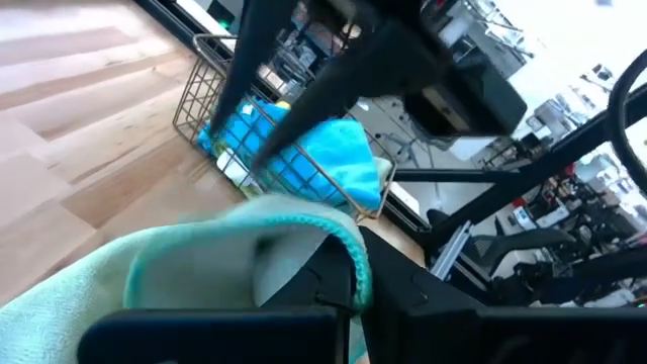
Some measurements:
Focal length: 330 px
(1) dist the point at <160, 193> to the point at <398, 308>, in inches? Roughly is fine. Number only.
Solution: 13
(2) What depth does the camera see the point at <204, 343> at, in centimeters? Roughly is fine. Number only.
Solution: 4
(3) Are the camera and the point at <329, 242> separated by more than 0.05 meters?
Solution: yep
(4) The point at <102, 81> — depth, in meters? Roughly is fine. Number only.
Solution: 0.39
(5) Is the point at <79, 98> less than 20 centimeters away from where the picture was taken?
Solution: nope
